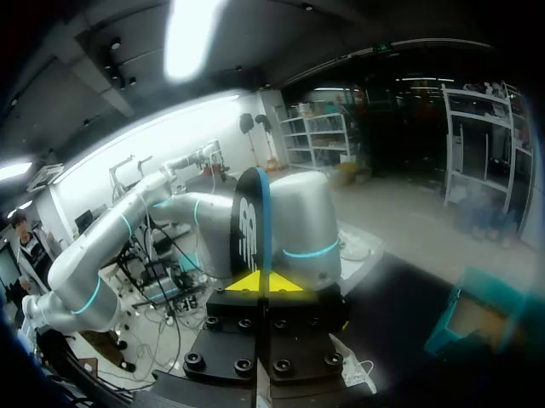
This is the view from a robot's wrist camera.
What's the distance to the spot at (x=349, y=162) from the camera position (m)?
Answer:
about 3.18 m
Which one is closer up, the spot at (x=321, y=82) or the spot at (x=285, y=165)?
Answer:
the spot at (x=321, y=82)
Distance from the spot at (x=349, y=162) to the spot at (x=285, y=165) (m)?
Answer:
about 2.34 m
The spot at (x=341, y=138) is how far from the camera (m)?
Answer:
about 3.30 m
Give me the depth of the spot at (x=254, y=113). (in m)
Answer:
about 4.45 m
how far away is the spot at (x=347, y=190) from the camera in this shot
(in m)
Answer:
about 3.11 m
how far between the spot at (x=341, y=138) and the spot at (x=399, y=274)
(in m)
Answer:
about 3.37 m
